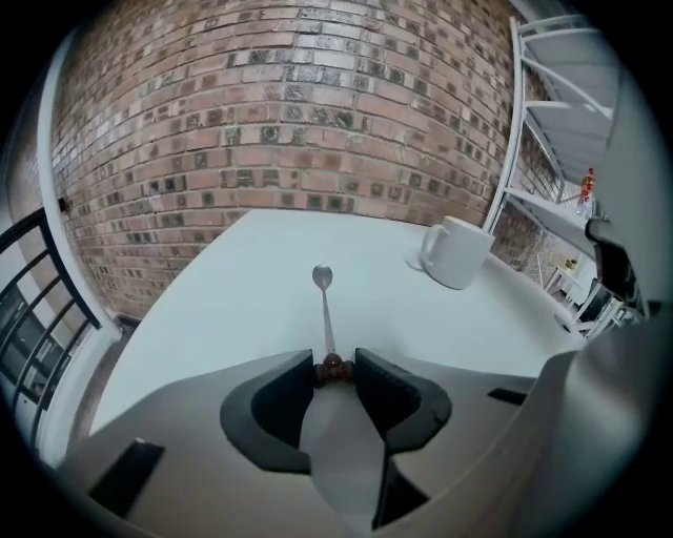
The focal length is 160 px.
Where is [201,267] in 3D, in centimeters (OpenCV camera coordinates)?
(-18.7, 0.1, 18.1)

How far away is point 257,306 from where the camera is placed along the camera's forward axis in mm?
149

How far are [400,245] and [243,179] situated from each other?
1.496 ft

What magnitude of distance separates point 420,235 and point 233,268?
45.7 centimetres

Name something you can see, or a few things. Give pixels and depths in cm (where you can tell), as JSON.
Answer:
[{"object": "spoon", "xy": [325, 315]}, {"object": "cup", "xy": [455, 253], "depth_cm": 18.7}]

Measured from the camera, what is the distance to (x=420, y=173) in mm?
439

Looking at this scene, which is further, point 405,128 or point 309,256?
point 405,128

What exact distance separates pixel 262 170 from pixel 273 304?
16.00 inches

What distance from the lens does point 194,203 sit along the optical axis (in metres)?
0.38

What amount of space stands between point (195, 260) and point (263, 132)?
1.220ft

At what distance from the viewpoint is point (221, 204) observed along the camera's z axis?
406 millimetres

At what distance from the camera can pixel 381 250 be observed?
29.4cm

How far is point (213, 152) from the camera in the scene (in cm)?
32.2

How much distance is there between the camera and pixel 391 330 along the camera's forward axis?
146 mm

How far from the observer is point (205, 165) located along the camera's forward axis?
0.34 m

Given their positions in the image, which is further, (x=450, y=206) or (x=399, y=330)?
(x=450, y=206)

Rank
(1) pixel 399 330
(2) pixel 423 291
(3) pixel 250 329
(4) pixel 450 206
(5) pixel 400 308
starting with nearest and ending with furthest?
(3) pixel 250 329, (1) pixel 399 330, (5) pixel 400 308, (2) pixel 423 291, (4) pixel 450 206

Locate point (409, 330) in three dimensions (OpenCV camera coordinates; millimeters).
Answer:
(75, 66, 148)
